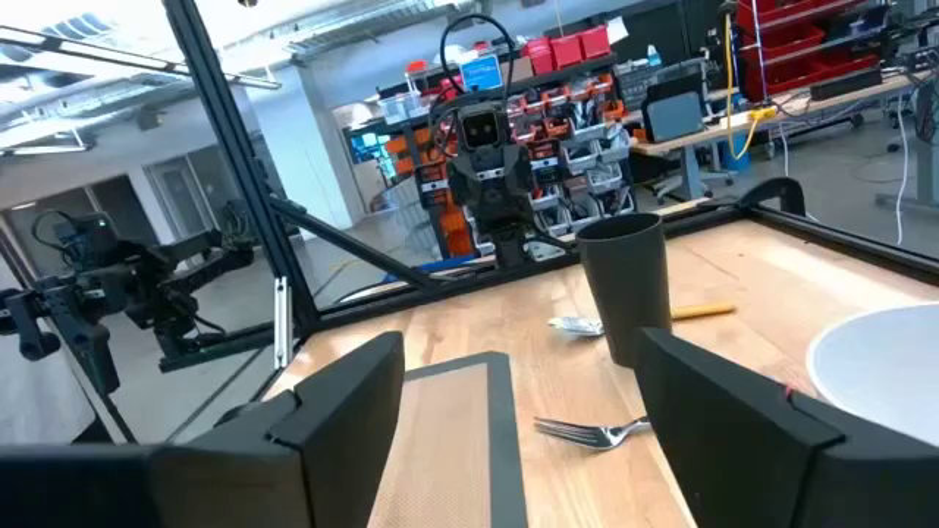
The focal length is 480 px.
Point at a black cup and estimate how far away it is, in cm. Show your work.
Location: (621, 242)
Edges: (594, 298), (666, 283)
Apparent span = √((666 - 594)² + (298 - 283)²) = 74 px
Physical span ≈ 6.3 cm
Distance = focal length × physical span / apparent span = 480 × 6.3 / 74 = 40.9 cm
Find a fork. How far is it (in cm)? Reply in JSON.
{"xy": [602, 439], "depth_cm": 35.9}
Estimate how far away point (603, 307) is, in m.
0.43
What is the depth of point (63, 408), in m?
2.20
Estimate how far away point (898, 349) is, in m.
0.27
